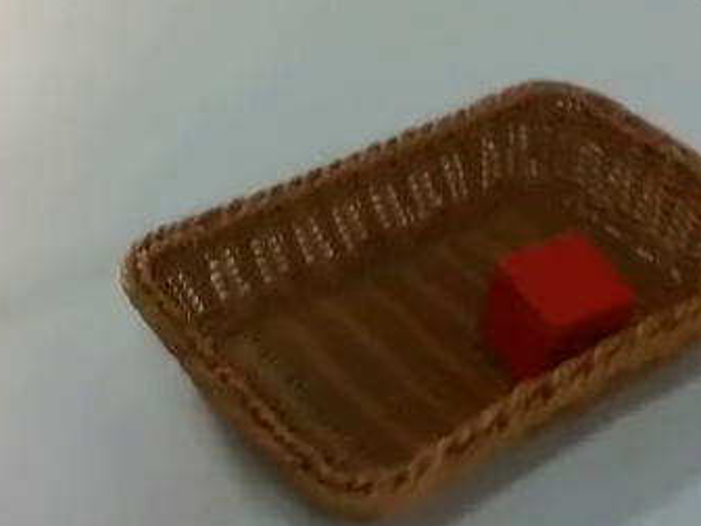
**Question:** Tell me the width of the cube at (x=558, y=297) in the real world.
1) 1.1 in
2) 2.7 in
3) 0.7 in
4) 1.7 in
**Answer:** 2) 2.7 in

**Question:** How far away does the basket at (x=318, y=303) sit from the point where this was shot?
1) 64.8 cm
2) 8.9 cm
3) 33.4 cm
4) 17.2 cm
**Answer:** 1) 64.8 cm

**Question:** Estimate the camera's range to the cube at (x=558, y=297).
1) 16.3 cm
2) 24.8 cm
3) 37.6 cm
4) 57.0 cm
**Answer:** 4) 57.0 cm

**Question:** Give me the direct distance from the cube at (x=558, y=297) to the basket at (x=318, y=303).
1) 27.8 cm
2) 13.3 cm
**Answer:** 2) 13.3 cm

